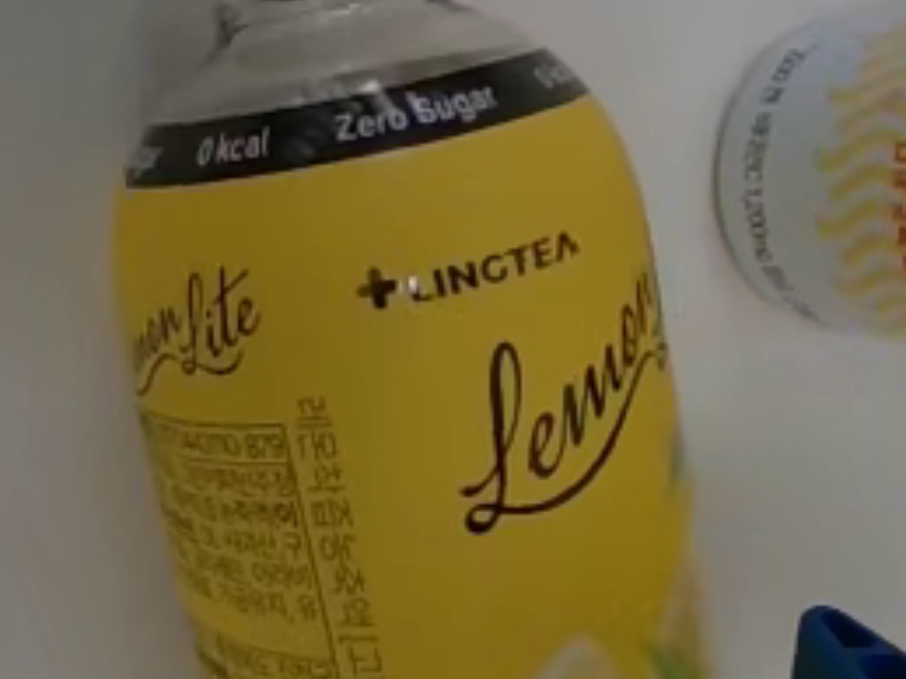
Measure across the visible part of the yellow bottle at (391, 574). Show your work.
True size ≈ 5.8 cm
Opposite edges: (187, 609), (691, 525)
Size in pixels = √((691 - 187)² + (609 - 525)²) = 511 px
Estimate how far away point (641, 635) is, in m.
0.147
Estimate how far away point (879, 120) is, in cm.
19.1
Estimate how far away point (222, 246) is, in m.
0.139
